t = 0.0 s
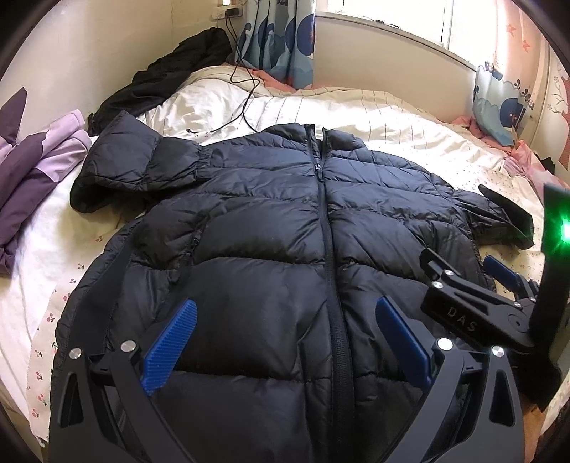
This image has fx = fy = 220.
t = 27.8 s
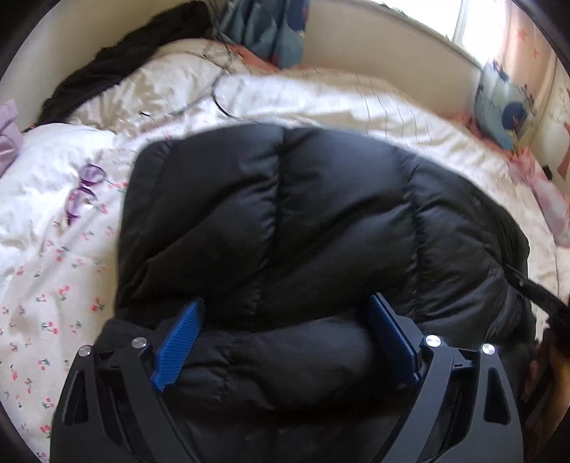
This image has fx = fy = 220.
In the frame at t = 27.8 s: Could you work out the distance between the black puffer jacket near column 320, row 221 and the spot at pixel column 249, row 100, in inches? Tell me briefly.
About 19.2 in apart.
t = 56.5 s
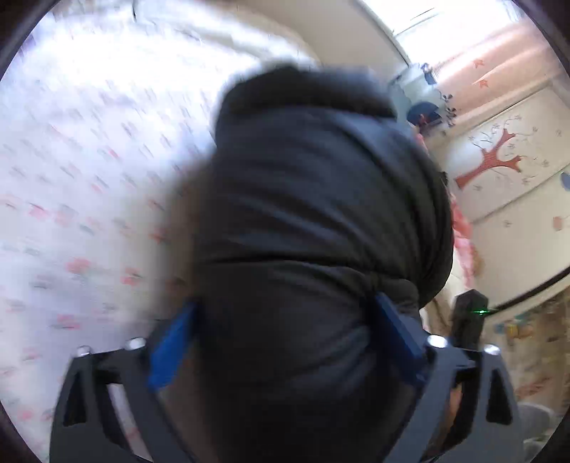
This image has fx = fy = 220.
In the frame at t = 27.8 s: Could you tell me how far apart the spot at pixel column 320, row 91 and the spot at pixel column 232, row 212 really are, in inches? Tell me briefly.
About 23.6 in.
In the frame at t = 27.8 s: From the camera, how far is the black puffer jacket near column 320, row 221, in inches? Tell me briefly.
4.3 in, roughly.
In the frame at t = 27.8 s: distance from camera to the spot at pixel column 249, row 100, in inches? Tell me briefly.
I'd say 17.8 in.
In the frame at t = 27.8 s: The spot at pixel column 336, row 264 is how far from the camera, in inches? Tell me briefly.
Looks like 4.1 in.
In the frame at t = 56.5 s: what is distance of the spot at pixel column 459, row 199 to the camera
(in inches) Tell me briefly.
Its depth is about 45.8 in.
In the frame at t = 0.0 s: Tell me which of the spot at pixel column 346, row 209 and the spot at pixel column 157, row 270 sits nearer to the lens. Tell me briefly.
Closer: the spot at pixel column 157, row 270
